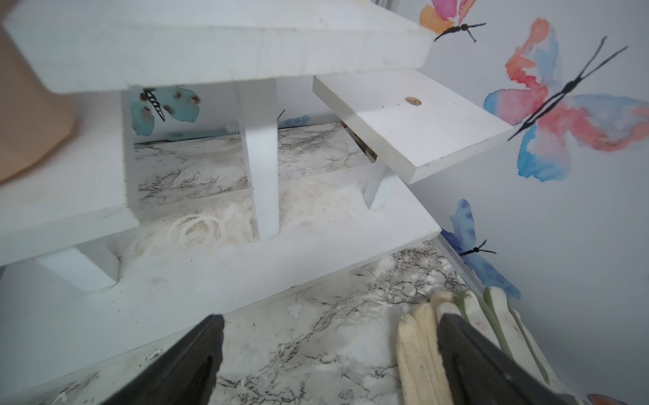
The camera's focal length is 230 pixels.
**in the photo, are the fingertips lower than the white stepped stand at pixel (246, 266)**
Yes.

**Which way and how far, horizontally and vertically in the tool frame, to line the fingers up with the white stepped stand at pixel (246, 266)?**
8.8 centimetres left; 8.3 centimetres down.

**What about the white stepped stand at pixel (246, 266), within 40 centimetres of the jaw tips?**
Yes.

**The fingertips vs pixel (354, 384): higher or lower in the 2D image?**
Higher.

